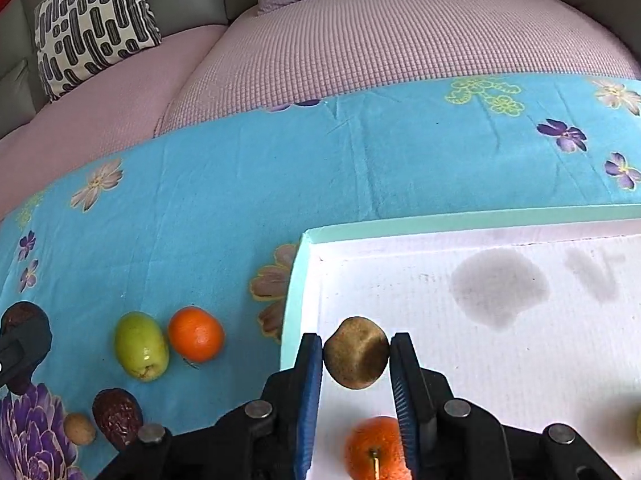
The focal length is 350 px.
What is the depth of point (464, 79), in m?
0.32
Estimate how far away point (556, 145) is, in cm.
25.2
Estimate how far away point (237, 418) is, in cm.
7.4
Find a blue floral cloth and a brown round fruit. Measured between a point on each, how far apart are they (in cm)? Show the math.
Blue floral cloth: pixel (240, 182), depth ≈ 28.5 cm
Brown round fruit: pixel (357, 359), depth ≈ 11.7 cm
Difference in the image plane ≈ 13.9 cm
Depth difference = 28.5 − 11.7 = 16.8 cm
Total distance = √(difference in the image plane² + depth difference²) = √(13.9² + 16.8²) = 21.8 cm
